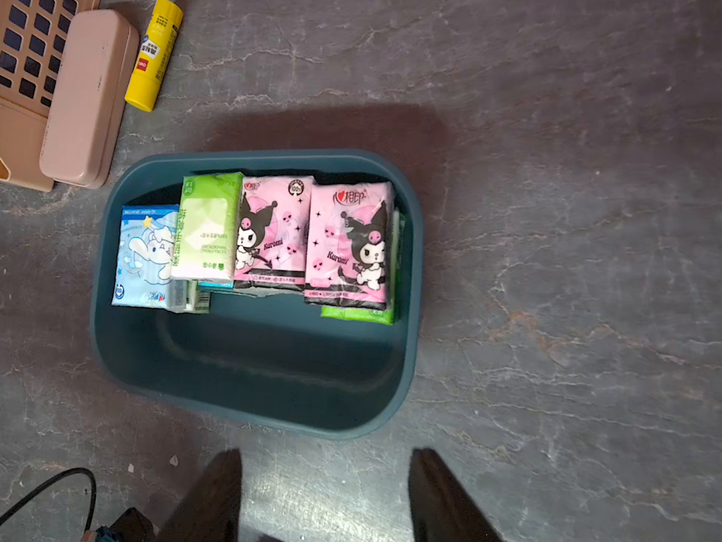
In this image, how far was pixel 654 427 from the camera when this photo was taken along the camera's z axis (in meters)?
0.249

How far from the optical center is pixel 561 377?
261 millimetres

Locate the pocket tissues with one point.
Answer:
[283, 232]

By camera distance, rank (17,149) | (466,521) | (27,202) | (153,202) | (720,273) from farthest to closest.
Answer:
(27,202)
(17,149)
(153,202)
(720,273)
(466,521)

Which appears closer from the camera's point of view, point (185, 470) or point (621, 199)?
point (621, 199)

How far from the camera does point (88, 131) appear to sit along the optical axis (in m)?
0.332

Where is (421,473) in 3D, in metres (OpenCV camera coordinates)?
(0.013, 0.042, 0.088)

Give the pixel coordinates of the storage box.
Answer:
(255, 389)

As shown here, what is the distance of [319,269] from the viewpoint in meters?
0.239

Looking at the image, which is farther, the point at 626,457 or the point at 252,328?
the point at 252,328

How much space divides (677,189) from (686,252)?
0.036 m

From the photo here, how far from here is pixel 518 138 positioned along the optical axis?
27.6 cm

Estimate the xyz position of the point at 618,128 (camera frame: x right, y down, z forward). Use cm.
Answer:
(16.6, -8.7, 26.4)

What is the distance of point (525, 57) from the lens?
0.279 metres

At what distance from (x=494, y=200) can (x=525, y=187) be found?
2.1 cm

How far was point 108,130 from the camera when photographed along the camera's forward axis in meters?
0.345

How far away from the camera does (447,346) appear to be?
27.7cm

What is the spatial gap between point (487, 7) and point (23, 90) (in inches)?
16.70

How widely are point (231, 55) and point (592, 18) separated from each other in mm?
287
